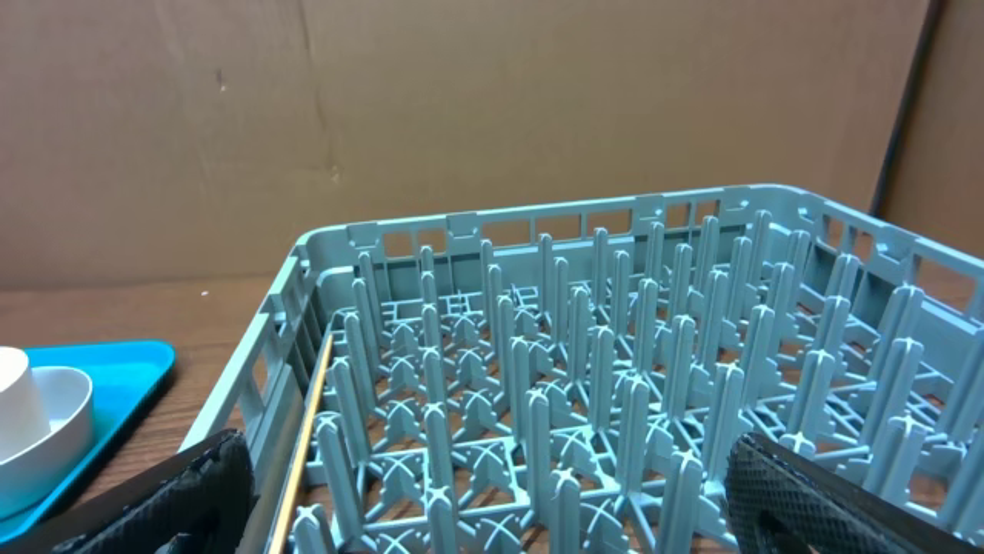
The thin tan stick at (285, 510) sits 226 millimeters from the gripper's fingertips.
